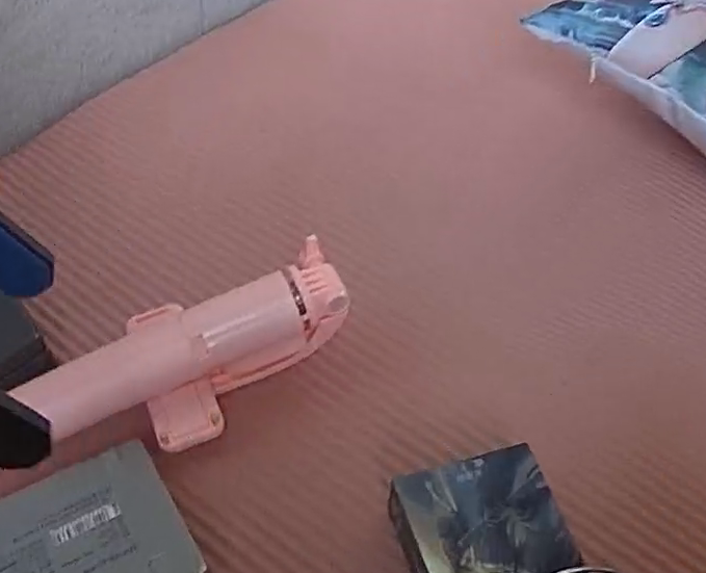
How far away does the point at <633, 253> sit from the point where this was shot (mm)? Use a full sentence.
The point at <633, 253> sits 397 millimetres from the camera.

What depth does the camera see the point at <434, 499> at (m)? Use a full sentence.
The range from the camera to the point at <434, 499> is 0.274 metres.

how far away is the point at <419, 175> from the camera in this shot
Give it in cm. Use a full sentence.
The point at <419, 175> has a depth from the camera of 43.2 centimetres.

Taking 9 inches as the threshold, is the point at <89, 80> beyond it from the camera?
yes

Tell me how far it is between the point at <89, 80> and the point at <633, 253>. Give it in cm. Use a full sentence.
A straight line from the point at <89, 80> to the point at <633, 253> would be 35.3 centimetres long.

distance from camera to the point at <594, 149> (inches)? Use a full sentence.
Measured from the camera, the point at <594, 149> is 18.0 inches away.

